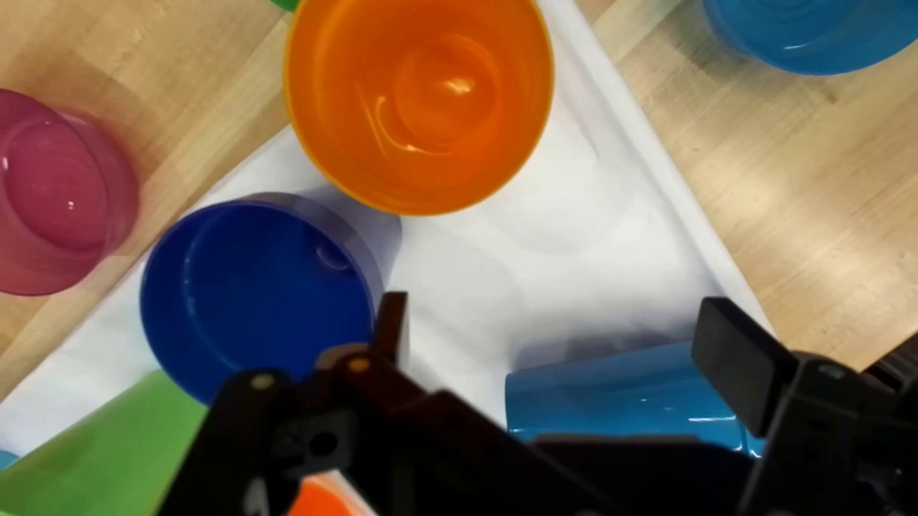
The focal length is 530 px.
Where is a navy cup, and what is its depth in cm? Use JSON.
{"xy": [252, 293], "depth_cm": 24.9}
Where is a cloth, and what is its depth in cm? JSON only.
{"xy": [559, 271], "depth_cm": 34.4}
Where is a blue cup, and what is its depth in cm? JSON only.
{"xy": [617, 390], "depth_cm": 30.0}
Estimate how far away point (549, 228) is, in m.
0.336
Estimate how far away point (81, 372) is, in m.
0.370
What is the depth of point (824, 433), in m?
0.087
